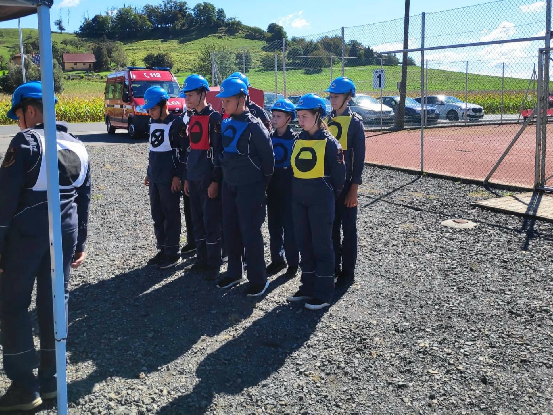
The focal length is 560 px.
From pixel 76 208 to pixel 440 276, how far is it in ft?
12.1

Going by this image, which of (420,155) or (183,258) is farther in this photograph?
(420,155)

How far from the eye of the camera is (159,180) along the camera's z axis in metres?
5.90

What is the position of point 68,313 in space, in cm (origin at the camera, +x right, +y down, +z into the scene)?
(-181, 93, 478)

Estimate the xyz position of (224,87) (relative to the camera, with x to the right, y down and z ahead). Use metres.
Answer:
(-0.47, -1.08, 5.00)

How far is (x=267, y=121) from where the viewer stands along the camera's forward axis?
650 cm

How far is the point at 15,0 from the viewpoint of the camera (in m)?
2.86

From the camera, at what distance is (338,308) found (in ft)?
16.2

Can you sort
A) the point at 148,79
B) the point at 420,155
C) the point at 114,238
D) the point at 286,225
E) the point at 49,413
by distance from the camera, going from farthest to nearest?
1. the point at 148,79
2. the point at 420,155
3. the point at 114,238
4. the point at 286,225
5. the point at 49,413

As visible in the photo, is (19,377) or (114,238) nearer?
(19,377)

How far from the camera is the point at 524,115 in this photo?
17525 mm

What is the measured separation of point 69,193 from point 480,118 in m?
23.0

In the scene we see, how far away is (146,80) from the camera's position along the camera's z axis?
19517 millimetres

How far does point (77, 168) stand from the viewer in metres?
3.44

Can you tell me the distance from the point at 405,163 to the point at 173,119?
8014 millimetres

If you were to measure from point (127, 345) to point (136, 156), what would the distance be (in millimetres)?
11131

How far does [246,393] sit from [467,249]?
3.95 metres

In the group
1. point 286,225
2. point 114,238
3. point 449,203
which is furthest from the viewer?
point 449,203

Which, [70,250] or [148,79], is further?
[148,79]

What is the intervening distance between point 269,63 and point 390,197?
11.5 metres

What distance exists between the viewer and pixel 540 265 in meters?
5.94

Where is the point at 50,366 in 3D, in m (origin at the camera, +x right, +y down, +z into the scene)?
(-1.44, 1.01, 3.49)

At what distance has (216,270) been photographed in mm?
5712
